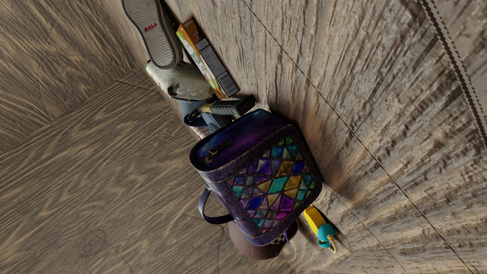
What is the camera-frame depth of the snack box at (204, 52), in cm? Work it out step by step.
Edge pixels: (182, 22), (230, 96)
Actual size parallel to the image plane: about 20.2 cm
Apparent size = sqrt((230 - 182)^2 + (96 - 22)^2) = 88 px
Focal length: about 350 px
Depth = focal length * actual size / apparent size = 350 * 20.2 / 88 = 80.3 cm
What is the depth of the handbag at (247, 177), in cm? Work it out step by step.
Edge pixels: (199, 211), (309, 148)
Actual size parallel to the image plane: about 23.6 cm
Apparent size = sqrt((309 - 199)^2 + (211 - 148)^2) = 127 px
Depth = focal length * actual size / apparent size = 350 * 23.6 / 127 = 65.0 cm
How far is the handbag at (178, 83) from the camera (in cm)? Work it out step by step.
Edge pixels: (145, 65), (210, 95)
Actual size parallel to the image plane: about 20.5 cm
Apparent size = sqrt((210 - 145)^2 + (95 - 65)^2) = 72 px
Depth = focal length * actual size / apparent size = 350 * 20.5 / 72 = 99.7 cm
